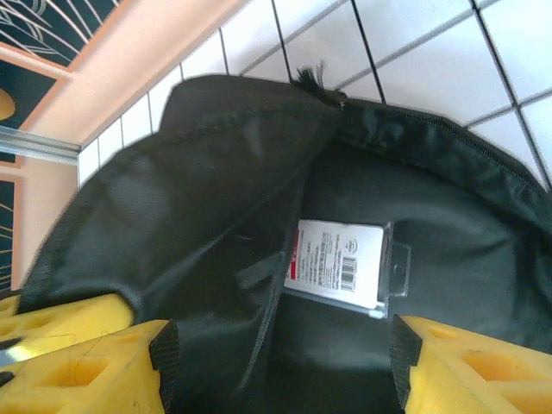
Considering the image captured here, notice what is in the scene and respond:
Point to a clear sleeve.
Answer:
[341, 263]

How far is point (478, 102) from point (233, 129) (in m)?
0.228

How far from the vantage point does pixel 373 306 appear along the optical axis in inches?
12.21

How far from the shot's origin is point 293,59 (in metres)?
0.428

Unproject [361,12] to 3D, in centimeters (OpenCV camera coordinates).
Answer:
(9.5, -22.0, 37.5)

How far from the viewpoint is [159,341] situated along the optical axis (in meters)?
0.082

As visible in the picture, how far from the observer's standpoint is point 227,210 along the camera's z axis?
197mm

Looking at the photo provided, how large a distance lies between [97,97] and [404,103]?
0.604 m

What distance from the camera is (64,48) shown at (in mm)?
555

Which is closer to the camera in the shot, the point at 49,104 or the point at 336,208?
the point at 336,208

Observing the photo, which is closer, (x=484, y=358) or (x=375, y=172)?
(x=484, y=358)

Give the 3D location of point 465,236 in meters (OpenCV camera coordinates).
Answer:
(0.161, 0.022, 0.287)

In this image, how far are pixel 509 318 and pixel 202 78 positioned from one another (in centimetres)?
36.0

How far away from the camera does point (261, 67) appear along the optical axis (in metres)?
0.462

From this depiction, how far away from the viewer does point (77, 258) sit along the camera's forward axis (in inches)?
5.75

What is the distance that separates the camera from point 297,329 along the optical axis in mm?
366

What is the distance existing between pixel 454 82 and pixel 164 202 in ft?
0.931

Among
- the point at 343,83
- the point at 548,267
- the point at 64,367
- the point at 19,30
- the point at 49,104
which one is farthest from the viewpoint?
the point at 49,104
